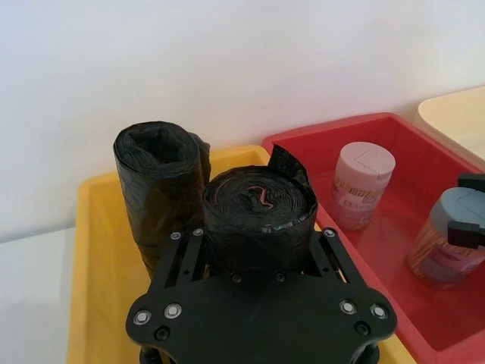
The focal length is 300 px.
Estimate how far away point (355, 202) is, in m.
0.302
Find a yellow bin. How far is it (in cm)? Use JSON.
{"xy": [99, 281], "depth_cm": 22.1}
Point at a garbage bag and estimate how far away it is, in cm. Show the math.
Location: (258, 216)
Edges: (203, 209), (317, 208)
Size in pixels = sqrt((317 - 203)^2 + (209 - 208)^2) = 114 px
True size ≈ 4.9 cm
Distance from the camera = focal length * true size / size in pixels = 300 * 4.9 / 114 = 12.9 cm
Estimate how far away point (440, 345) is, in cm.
24.5
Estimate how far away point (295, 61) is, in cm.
28.4
